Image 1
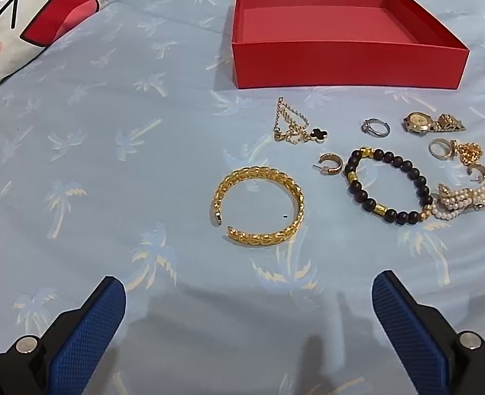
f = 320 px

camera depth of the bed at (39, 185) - 0.239 metres
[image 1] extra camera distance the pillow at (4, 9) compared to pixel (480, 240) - 0.179 metres
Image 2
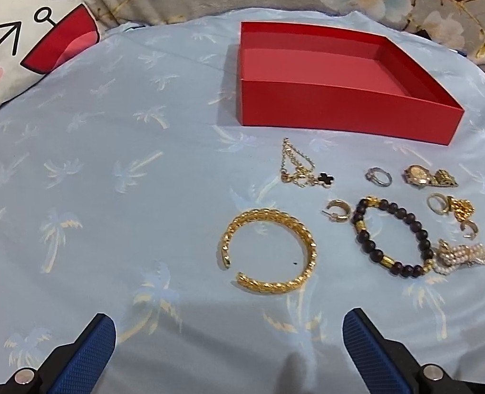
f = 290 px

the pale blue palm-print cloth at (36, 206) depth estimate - 0.206 metres
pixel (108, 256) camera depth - 0.175 metres
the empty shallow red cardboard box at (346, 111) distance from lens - 0.257 metres
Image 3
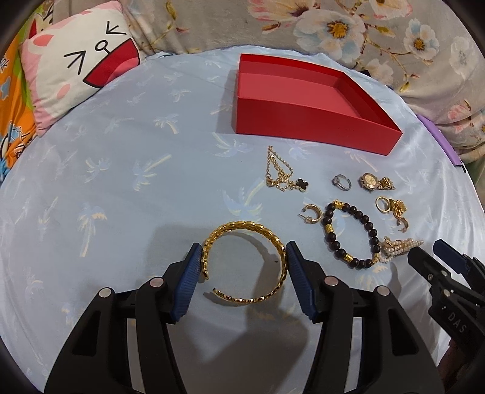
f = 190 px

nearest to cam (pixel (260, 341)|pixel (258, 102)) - pixel (260, 341)
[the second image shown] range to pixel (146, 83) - 0.357 metres
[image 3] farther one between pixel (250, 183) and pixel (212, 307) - pixel (250, 183)
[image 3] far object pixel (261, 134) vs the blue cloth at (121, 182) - pixel (261, 134)
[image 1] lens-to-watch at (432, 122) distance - 0.232 metres
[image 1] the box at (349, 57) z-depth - 0.258 metres
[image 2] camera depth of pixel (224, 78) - 0.355 metres
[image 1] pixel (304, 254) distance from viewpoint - 0.181 metres
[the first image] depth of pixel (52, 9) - 0.419 metres
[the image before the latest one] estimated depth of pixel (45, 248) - 0.177 metres
